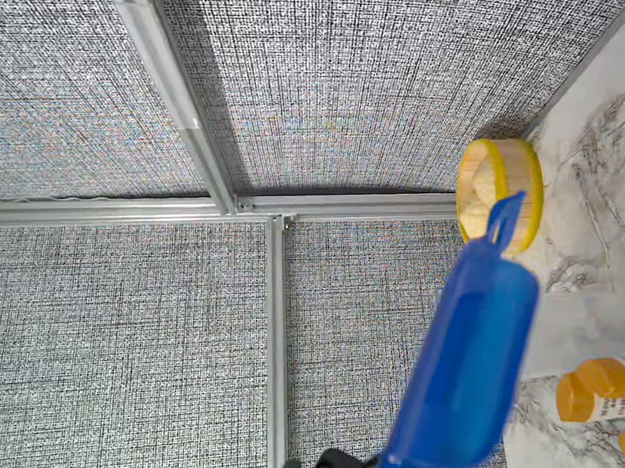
Q: Is the spot at (417, 261) or is the spot at (421, 2) the farther one from the camera? Answer in JSON.
A: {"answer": "spot at (417, 261)"}
Q: Is the spot at (36, 49) more distant from the camera than 100 centimetres? Answer in JSON.
A: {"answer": false}
Q: Find the depth of the spot at (294, 279). [cm] Answer in JSON.
A: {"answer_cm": 84.5}
Q: Camera-to-spot at (43, 175) range? [cm] Answer in JSON.
A: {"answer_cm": 78.0}
